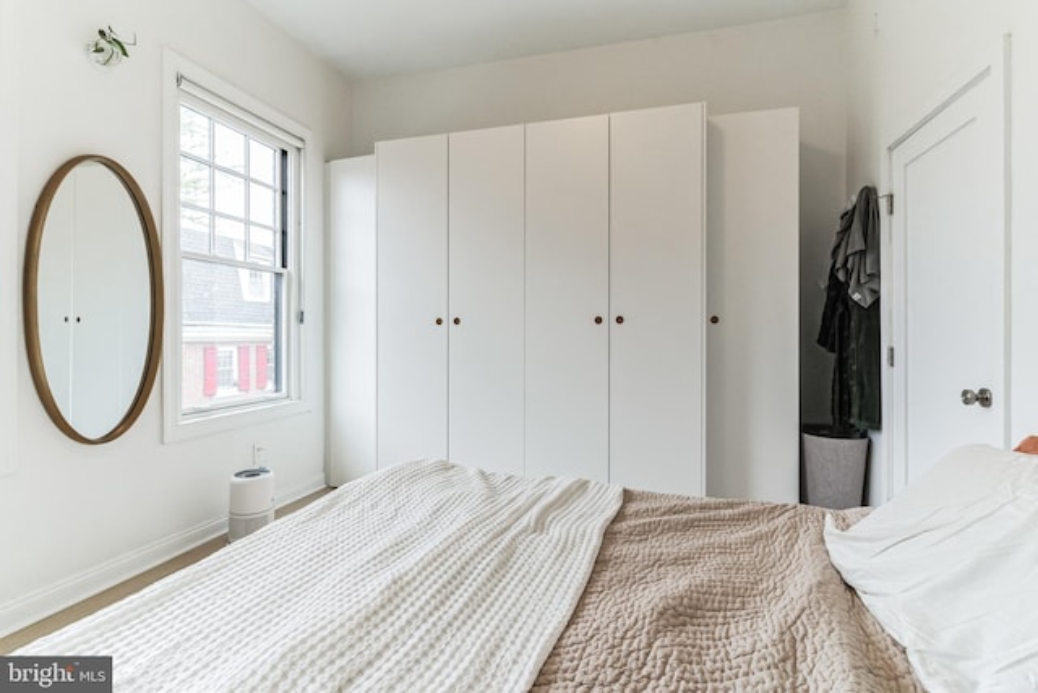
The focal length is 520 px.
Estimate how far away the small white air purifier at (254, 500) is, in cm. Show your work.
Opposite edges: (250, 468), (250, 534)
Real size ≈ 33.2 cm
Apparent size = 534 - 468 = 66 px
Distance from the camera = focal length × real size / apparent size = 520 × 33.2 / 66 = 261.6 cm
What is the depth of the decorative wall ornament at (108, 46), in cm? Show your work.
Opposite edges: (91, 40), (129, 57)
Real size ≈ 17.2 cm
Apparent size = √((129 - 91)² + (57 - 40)²) = 42 px
Distance from the camera = focal length × real size / apparent size = 520 × 17.2 / 42 = 213.0 cm
